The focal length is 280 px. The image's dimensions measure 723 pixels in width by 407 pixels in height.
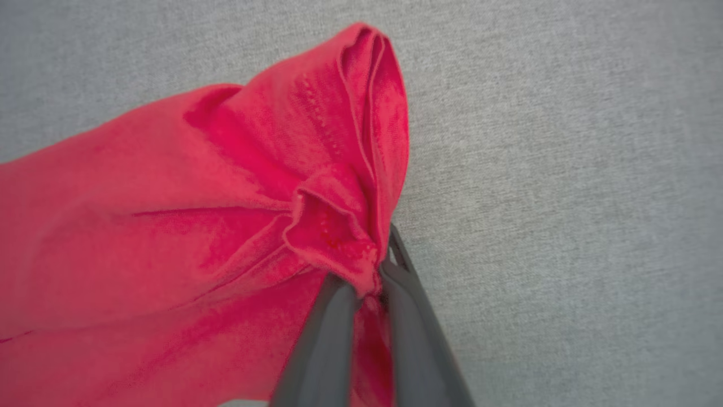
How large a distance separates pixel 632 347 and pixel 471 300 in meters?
0.074

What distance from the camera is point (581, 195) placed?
4.55 inches

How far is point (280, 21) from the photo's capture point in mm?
126

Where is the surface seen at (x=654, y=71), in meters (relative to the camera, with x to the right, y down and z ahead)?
(0.128, -0.058, 0.114)

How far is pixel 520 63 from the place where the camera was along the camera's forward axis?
11.7 cm

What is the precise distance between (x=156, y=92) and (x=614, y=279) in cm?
22.2

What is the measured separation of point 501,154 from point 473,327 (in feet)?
0.244

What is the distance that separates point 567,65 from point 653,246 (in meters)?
0.086

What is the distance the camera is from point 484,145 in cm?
11.8

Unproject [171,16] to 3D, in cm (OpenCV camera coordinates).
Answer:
(-9.1, -9.1, 13.0)

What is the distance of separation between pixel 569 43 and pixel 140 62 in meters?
0.197

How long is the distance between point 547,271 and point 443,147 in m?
0.068

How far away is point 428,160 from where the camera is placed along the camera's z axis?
11.9 centimetres

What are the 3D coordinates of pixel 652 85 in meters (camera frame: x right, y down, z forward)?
(0.127, -0.051, 0.114)

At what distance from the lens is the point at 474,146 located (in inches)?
4.63

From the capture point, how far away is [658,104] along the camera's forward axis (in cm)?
11.4

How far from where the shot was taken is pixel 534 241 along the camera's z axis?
4.59 inches

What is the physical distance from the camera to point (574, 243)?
0.380 feet
